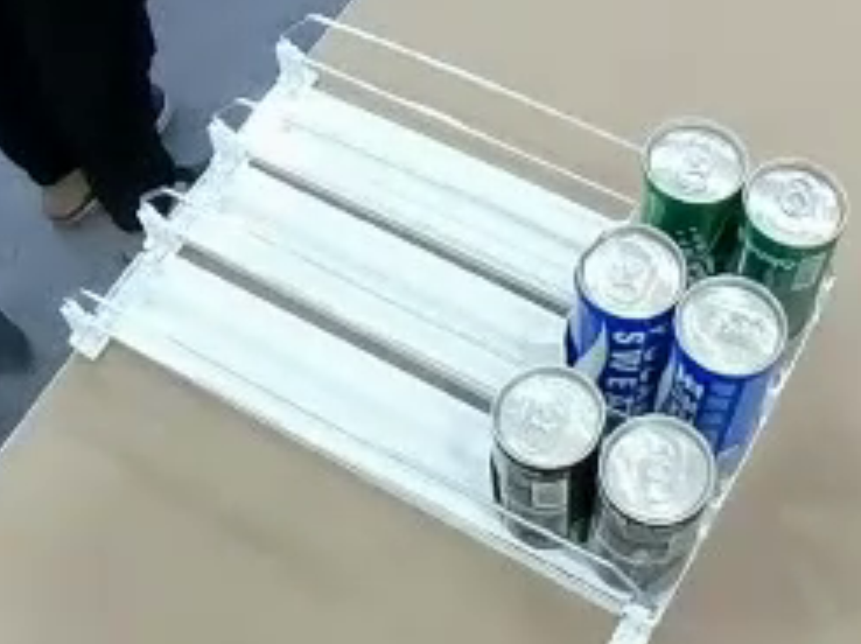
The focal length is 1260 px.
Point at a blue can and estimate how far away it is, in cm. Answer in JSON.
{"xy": [631, 274], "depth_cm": 56.8}
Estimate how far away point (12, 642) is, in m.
0.680
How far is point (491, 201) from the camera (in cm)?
75.8
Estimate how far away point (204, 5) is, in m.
2.030
